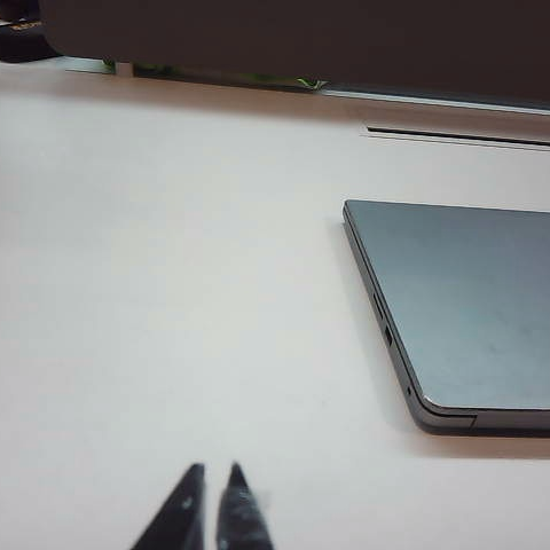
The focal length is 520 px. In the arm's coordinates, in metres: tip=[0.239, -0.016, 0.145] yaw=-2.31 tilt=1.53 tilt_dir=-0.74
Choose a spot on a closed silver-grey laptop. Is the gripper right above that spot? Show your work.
Closed silver-grey laptop: at (493, 311)
Spot straight below the gripper: below the picture
Offset right in the picture ~ 0.160 m
Offset up in the picture ~ 0.213 m
Picture right, in the arm's axes = (cos(yaw), sin(yaw)) = (cos(-2.31), sin(-2.31)) = (-0.674, -0.739)
Picture up, in the arm's axes = (-sin(yaw), cos(yaw)) = (0.739, -0.674)
Move = offset right * picture right + offset up * picture up = 0.160 * (-0.674, -0.739) + 0.213 * (0.739, -0.674) = (0.050, -0.262) m
New position = tip + move = (0.239, -0.016) + (0.050, -0.262) = (0.289, -0.278) m
Length of the move = sqrt(0.050**2 + (-0.262)**2) = 0.267 m
Lined up (within 0.02 m)? 0.267 >= 0.02, so no
